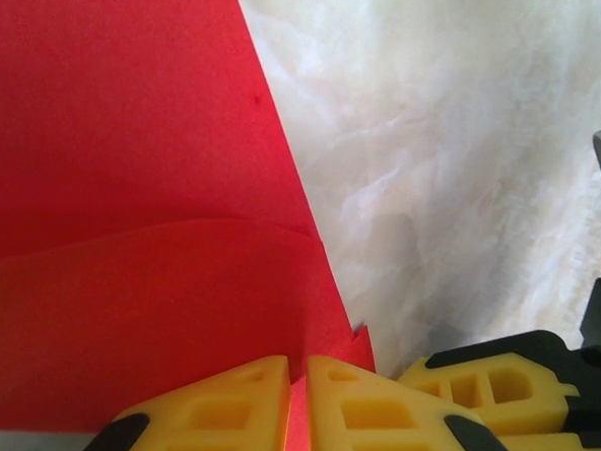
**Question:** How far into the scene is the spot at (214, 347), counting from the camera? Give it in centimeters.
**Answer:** Around 7.7cm.

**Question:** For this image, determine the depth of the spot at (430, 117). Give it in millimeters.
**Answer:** Maybe 105mm.

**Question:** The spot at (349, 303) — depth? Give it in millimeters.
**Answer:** 105mm or so.

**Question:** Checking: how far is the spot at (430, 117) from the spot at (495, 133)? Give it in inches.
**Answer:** 1.5in or so.

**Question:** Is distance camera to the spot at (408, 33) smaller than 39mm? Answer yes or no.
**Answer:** no

